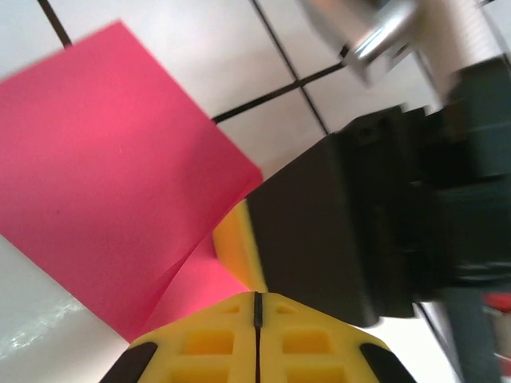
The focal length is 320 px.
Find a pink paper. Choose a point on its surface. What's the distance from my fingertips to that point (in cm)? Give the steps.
Where the fingertips would meet: at (258, 308), depth ≈ 9.4 cm
Pink paper: at (120, 175), depth ≈ 13.7 cm
Forward = object depth − fingertip depth = 13.7 − 9.4 = 4.3 cm
Right of the fingertips ≈ -6.0 cm
Down from the fingertips ≈ -4.2 cm
Total distance = √(forward² + right² + down²) = √(4.3² + (-6.0)² + (-4.2)²) = 8.5 cm
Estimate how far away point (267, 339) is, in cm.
6.5
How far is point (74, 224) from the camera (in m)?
0.127
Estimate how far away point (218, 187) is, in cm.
15.2
